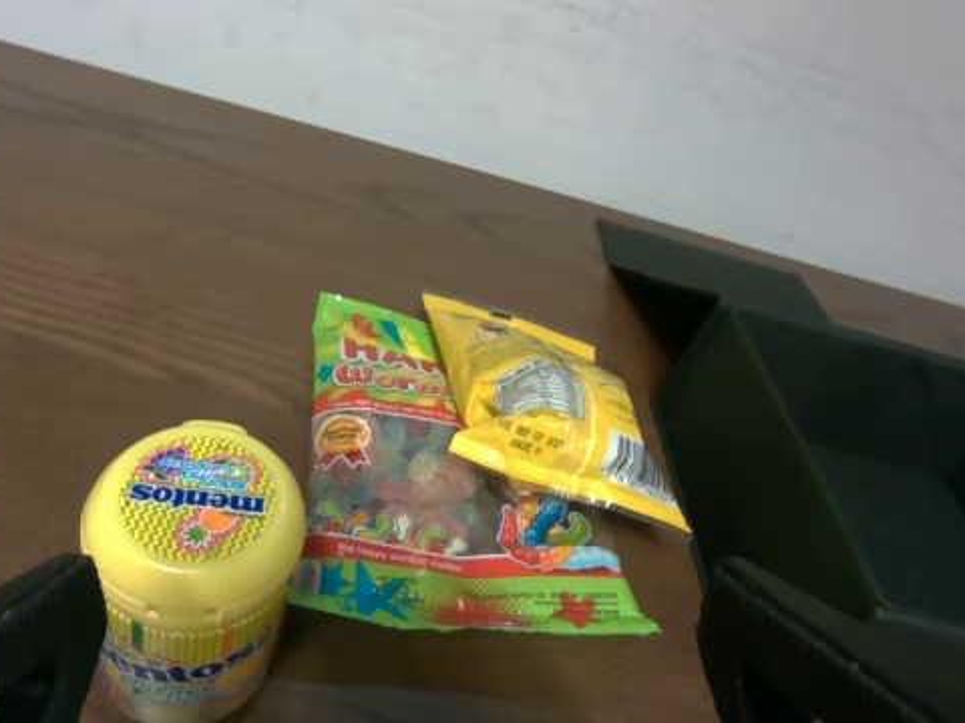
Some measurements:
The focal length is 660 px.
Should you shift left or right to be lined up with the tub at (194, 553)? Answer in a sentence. For the tub at (194, 553), it's left.
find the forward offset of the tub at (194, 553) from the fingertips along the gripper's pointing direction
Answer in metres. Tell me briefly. Something like 0.05 meters.
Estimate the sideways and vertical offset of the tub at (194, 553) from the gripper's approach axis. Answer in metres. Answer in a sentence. Shift 0.05 meters to the left and 0.04 meters down.
